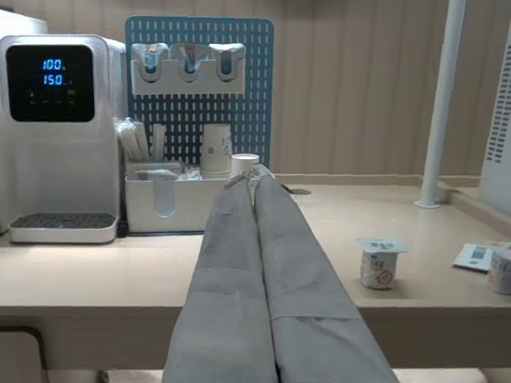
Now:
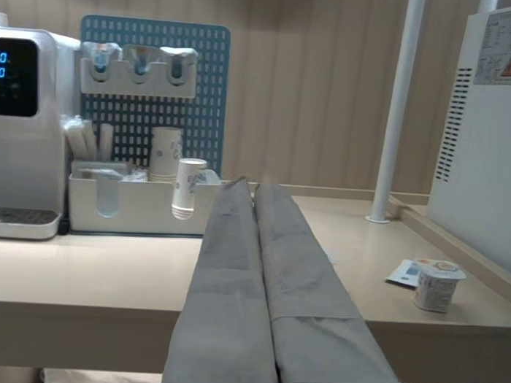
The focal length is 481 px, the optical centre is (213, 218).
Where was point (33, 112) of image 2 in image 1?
[89, 117]
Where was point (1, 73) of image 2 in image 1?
[56, 80]
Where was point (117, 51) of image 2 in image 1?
[166, 51]
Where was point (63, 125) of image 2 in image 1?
[117, 128]
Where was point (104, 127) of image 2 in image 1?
[154, 127]
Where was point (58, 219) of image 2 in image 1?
[117, 222]
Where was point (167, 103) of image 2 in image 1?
[215, 99]
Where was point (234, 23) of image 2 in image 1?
[270, 15]
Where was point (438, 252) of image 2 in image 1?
[497, 234]
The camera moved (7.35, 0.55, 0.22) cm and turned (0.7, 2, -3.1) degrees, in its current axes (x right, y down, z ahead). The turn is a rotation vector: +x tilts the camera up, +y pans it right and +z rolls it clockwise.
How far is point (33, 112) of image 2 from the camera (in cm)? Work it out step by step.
Match in image 1: (89, 117)
Lens distortion: small
With the camera's turn undone = (89, 117) rotated by (-0.7, -2, 3.1) degrees = (77, 115)
Shift in x = 77 - 33 = 44 px
Pixels from centre = 77 - 213 = -136 px
Depth = (focal length * move right - pixels from centre * move ahead) / shift = (481 * 7.35 - (-136) * 0.22) / 44 = (3535.35 - (-29.92)) / 44 = 3565.27 / 44 = 81.0 cm
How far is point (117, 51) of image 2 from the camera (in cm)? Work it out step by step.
Match in image 1: (166, 51)
Lens distortion: small
With the camera's turn undone = (166, 51) rotated by (-0.7, -2, 3.1) degrees = (158, 54)
Shift in x = 158 - 117 = 41 px
Pixels from centre = 158 - 213 = -55 px
Depth = (focal length * move right - pixels from centre * move ahead) / shift = (481 * 7.35 - (-55) * 0.22) / 41 = (3535.35 - (-12.1)) / 41 = 3547.45 / 41 = 86.5 cm
